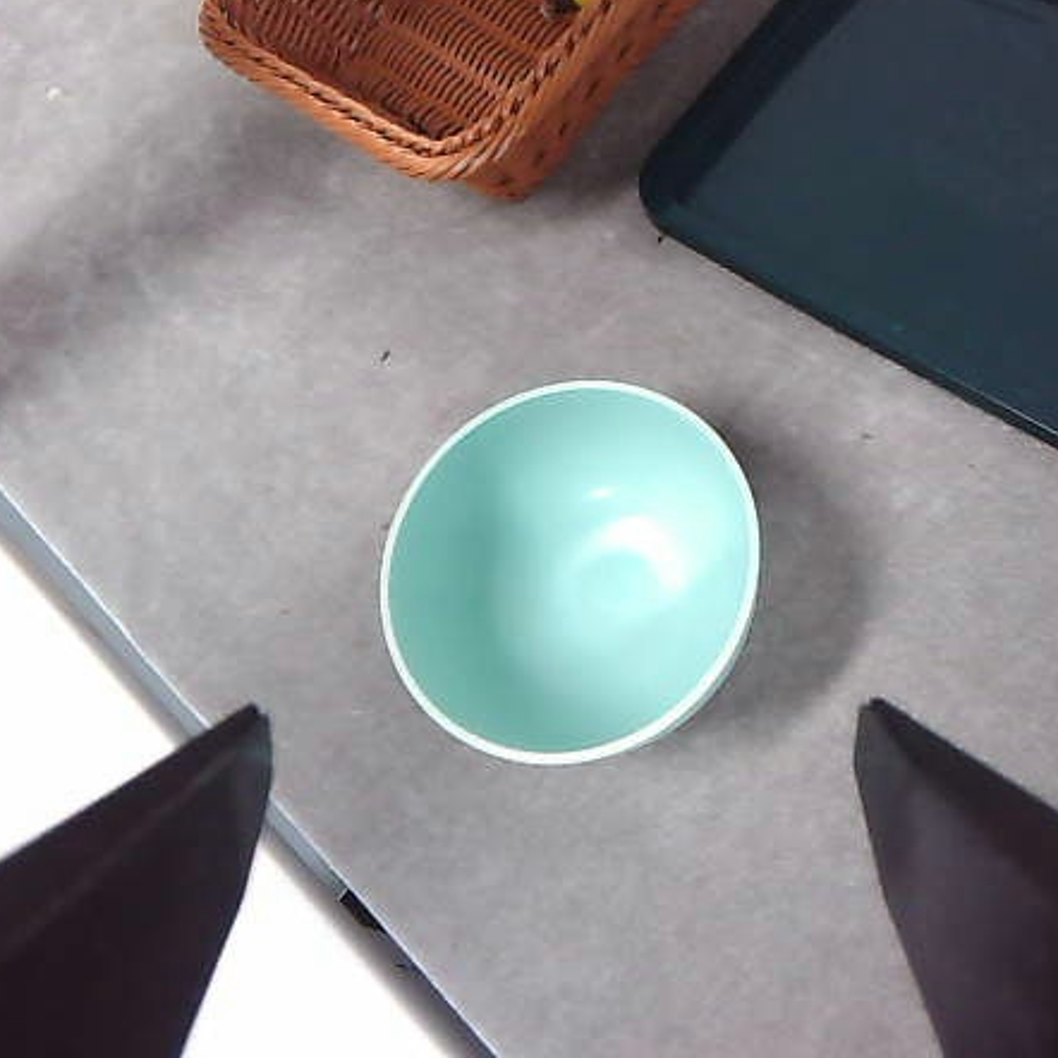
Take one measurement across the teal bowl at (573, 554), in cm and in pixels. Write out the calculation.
Real span ≈ 12.2 cm
Edges: (569, 384), (569, 762)
Span in pixels = 762 − 384 = 378 px
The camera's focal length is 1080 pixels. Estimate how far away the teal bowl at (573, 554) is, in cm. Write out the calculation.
Depth = focal length × real span ÷ span in pixels = 1080 × 12.2 ÷ 378 = 34.9 cm
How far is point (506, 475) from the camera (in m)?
0.380
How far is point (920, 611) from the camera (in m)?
0.338
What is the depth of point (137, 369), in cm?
48.9
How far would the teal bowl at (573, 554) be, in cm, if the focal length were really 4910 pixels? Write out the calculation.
Depth = focal length × real span ÷ span in pixels = 4910 × 12.2 ÷ 378 = 158.5 cm
